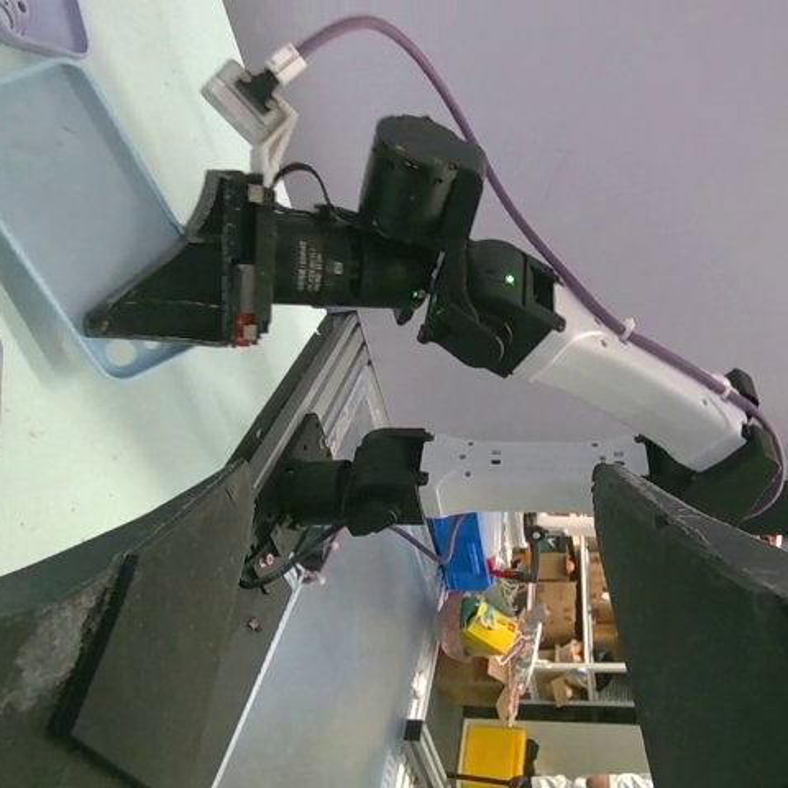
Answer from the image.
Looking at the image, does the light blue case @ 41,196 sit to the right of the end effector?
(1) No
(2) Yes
(1)
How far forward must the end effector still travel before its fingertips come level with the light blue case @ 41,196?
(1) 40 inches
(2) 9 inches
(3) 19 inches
(2)
